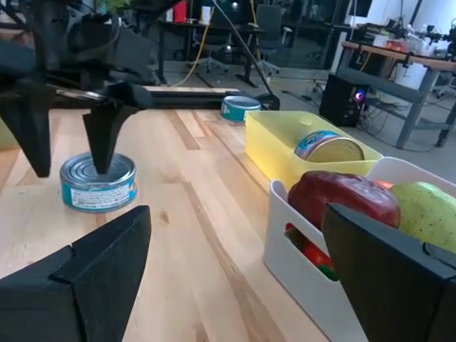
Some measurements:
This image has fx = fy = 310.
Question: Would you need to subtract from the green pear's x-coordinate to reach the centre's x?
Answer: yes

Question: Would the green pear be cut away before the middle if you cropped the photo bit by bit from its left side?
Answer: no

